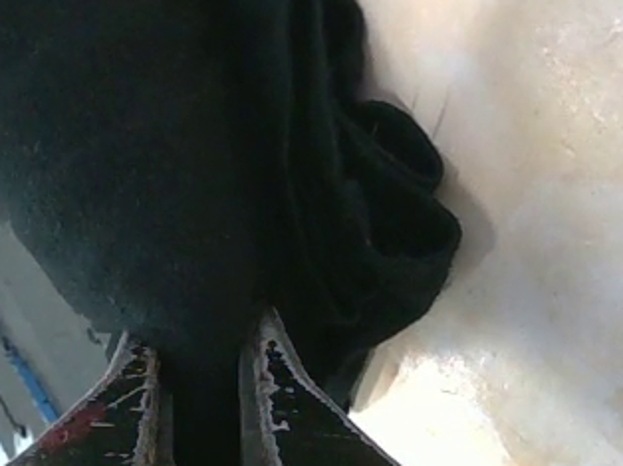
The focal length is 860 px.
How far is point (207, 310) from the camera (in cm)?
12.4
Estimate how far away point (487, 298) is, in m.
0.135
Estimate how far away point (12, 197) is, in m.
0.136
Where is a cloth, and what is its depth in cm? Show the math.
Pixel: (116, 4)
Endpoints: (10, 225), (356, 7)
Size in pixels = √((356 - 10)² + (225 - 7)²) = 409 px
Actual size ≈ 6.8 cm
Distance from the camera = focal length · actual size / size in pixels = 860 · 6.8 / 409 = 14.3 cm
